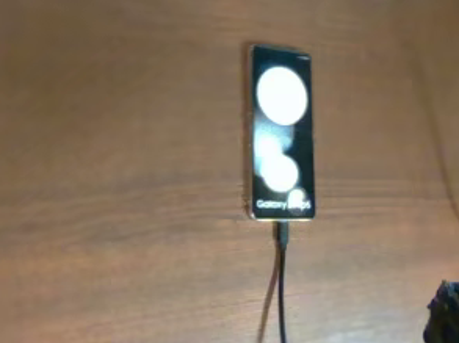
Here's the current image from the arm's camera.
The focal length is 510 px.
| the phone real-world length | 166mm |
